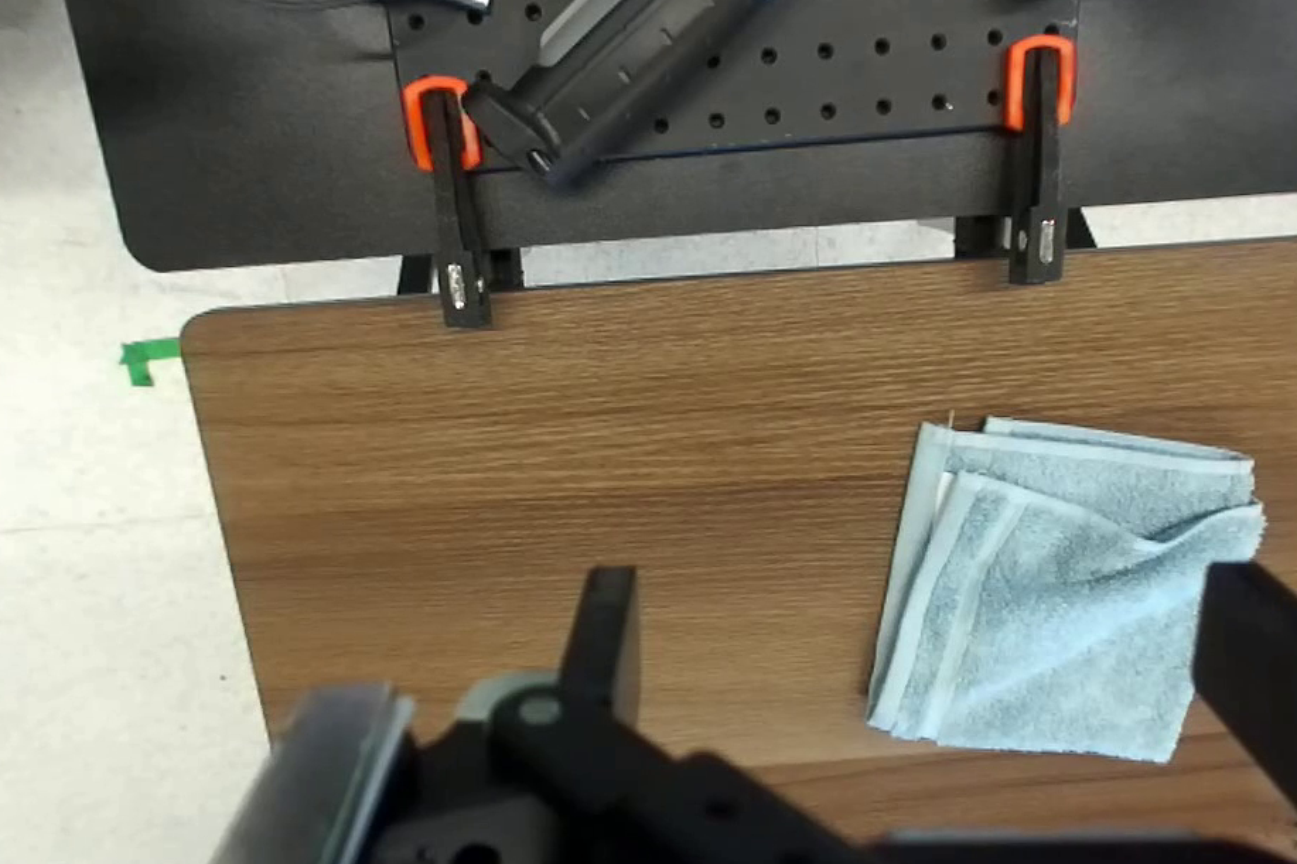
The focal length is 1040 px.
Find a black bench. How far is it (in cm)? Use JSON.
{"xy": [751, 188], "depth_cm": 48.8}
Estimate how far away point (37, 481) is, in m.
1.260
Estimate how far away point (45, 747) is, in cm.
137.3
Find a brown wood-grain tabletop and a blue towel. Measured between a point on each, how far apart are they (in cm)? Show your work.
Brown wood-grain tabletop: at (524, 446), depth ~ 52.4 cm
Blue towel: at (1062, 615), depth ~ 54.4 cm
Gap in the image plane ~ 29.2 cm
Depth gap = 54.4 - 52.4 = 2.0 cm
Straight-line distance = sqrt(gap in the image plane**2 + depth gap**2) = sqrt(29.2**2 + 2.0**2) = 29.3 cm
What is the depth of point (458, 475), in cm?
52.7
